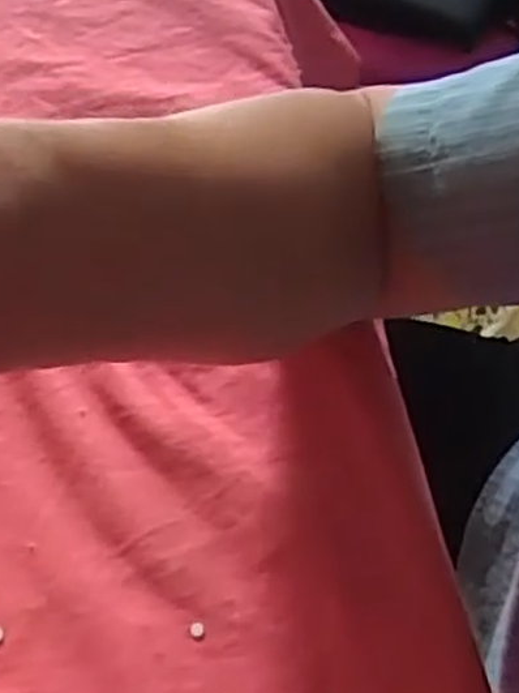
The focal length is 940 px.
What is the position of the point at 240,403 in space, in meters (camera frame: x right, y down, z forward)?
(-0.008, 0.025, 0.438)

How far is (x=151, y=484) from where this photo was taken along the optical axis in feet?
1.400

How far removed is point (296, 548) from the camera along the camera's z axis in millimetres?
414

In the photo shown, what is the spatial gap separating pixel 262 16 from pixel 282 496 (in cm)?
27.4

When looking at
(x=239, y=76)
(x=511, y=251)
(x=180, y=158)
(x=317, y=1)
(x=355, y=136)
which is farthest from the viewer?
(x=317, y=1)

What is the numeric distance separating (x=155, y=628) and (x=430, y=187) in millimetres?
210

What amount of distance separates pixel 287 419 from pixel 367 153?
0.136 m

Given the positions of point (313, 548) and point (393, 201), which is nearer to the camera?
point (393, 201)

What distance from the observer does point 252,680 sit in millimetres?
394

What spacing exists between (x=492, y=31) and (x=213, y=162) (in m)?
0.442

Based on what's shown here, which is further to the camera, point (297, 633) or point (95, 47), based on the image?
point (95, 47)

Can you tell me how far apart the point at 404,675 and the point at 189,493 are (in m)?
0.115

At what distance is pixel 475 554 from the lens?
25.30 inches

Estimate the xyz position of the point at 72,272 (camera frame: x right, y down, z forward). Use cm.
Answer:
(-4.2, -1.7, 21.7)

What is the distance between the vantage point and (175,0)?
53.4 cm

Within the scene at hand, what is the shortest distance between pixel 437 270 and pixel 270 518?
133 mm

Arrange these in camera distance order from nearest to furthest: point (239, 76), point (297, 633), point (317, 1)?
point (297, 633)
point (239, 76)
point (317, 1)

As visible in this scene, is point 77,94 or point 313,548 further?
point 77,94

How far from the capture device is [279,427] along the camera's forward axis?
43.6 cm

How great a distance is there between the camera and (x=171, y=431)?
0.435 metres

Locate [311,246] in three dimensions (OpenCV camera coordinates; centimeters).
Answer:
(1.9, -3.7, 34.4)

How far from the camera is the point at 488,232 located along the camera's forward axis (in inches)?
12.97

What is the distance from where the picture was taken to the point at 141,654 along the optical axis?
1.314 ft
